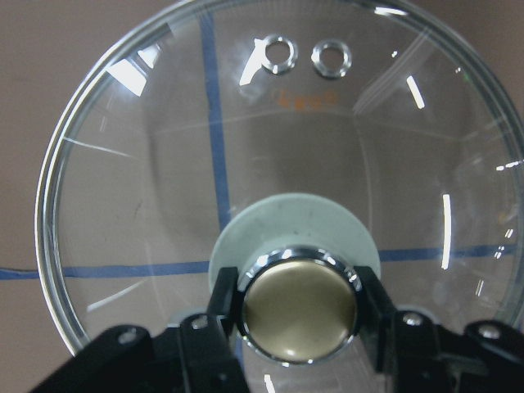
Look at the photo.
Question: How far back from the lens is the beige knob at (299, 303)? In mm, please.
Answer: 125 millimeters.

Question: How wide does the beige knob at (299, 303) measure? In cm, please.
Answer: 3.7 centimeters.

